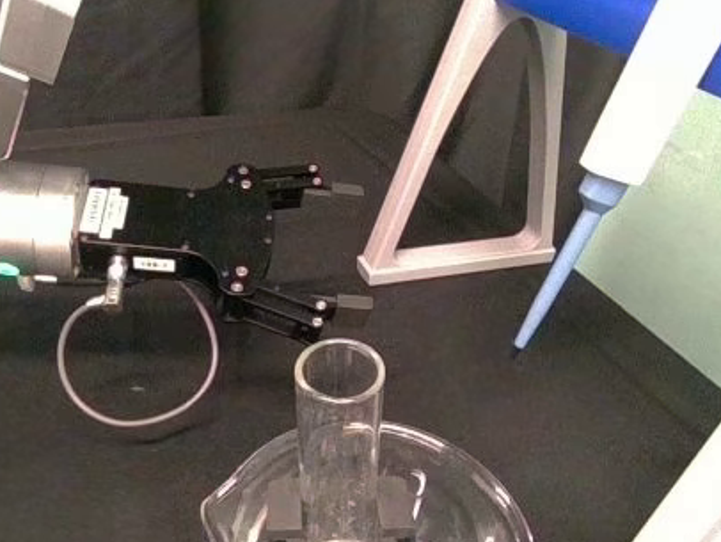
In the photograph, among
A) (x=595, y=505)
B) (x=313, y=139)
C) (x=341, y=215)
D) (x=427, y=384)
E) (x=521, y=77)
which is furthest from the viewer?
(x=521, y=77)

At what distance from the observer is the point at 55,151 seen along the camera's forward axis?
663 millimetres

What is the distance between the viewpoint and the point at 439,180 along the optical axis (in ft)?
2.26

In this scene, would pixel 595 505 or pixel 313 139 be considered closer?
pixel 595 505

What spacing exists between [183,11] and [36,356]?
417mm

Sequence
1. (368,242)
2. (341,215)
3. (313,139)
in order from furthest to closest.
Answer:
(313,139) → (341,215) → (368,242)

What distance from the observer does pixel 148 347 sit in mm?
433

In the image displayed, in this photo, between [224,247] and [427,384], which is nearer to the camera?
[224,247]

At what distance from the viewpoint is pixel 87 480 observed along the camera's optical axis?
1.130 feet

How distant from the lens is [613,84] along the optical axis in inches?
32.06

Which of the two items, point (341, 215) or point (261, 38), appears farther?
point (261, 38)

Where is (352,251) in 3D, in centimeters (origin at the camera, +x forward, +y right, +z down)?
(56.5, -0.7, -1.6)

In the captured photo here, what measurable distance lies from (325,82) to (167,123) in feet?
0.62

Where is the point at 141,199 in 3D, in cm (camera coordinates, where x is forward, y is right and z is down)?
(35.0, -11.2, -3.7)

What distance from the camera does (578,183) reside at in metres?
0.87

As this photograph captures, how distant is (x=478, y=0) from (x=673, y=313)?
0.56 meters

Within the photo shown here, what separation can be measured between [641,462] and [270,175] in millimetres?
267

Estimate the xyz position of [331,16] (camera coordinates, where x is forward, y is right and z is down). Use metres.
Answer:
(0.759, -0.033, -0.274)

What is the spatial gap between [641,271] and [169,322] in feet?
2.12

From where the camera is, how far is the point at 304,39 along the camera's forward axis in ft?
2.51

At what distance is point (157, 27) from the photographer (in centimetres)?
68.6

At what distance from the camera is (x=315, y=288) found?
0.52m

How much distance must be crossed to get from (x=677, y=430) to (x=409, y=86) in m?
0.52
